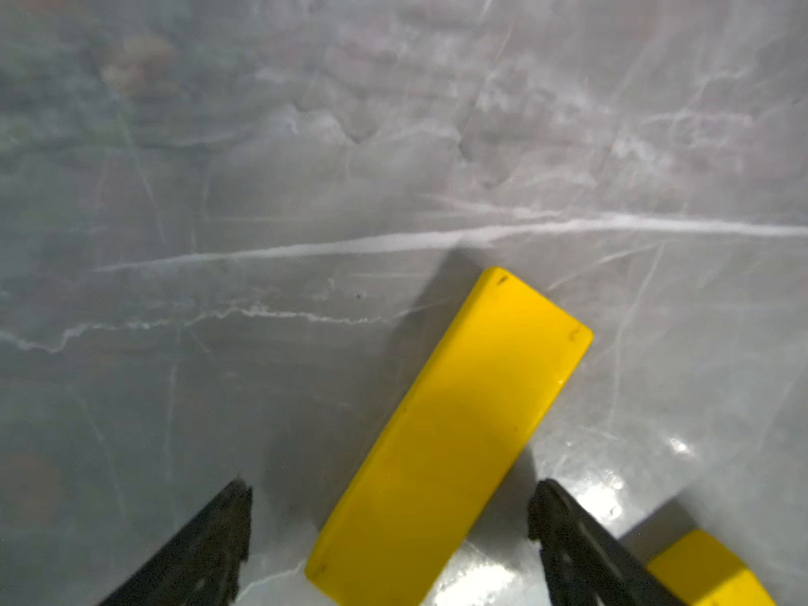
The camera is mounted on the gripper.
If the end effector should aim straight at the spare yellow bar seen at (707,569), what in-plane move is needed? In centimeters, please. -> Translate 8.0 centimetres to the right and 0.9 centimetres down.
I need the distance between the fingertips and the loose yellow bar seen at (455,435). In centimeters, please. -> Around 2.5 centimetres to the loose yellow bar seen at (455,435).
